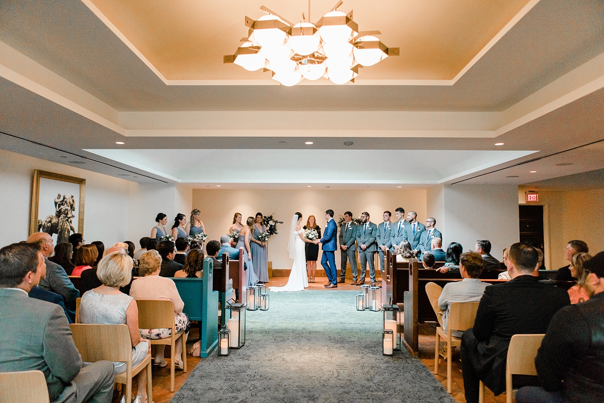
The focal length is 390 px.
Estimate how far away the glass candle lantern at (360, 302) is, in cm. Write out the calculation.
Endpoints: (360, 291), (360, 310)
Real span ≈ 36.1 cm
Apparent span = 310 - 291 = 19 px
Distance from the camera = focal length × real span / apparent span = 390 × 36.1 / 19 = 741.0 cm
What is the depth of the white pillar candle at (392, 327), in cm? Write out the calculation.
Endpoints: (391, 319), (393, 348)
Real span ≈ 35.0 cm
Apparent span = √((393 - 391)² + (348 - 319)²) = 29 px
Distance from the camera = focal length × real span / apparent span = 390 × 35.0 / 29 = 470.7 cm
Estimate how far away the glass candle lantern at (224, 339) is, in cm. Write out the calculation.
Endpoints: (224, 327), (224, 355)
Real span ≈ 31.6 cm
Apparent span = 355 - 327 = 28 px
Distance from the camera = focal length × real span / apparent span = 390 × 31.6 / 28 = 440.1 cm
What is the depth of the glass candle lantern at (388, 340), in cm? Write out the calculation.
Endpoints: (388, 329), (388, 355)
Real span ≈ 29.6 cm
Apparent span = 355 - 329 = 26 px
Distance from the camera = focal length × real span / apparent span = 390 × 29.6 / 26 = 444.0 cm
